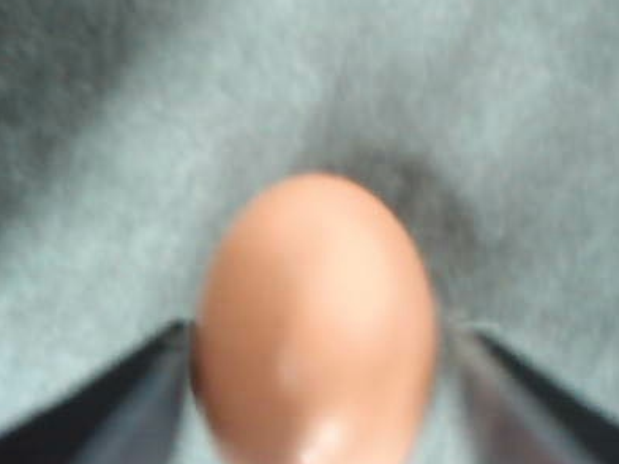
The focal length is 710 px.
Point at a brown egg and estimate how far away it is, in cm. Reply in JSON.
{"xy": [316, 336], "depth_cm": 11.2}
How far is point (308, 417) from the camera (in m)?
0.111
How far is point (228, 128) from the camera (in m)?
0.153
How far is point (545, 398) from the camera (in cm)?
10.1
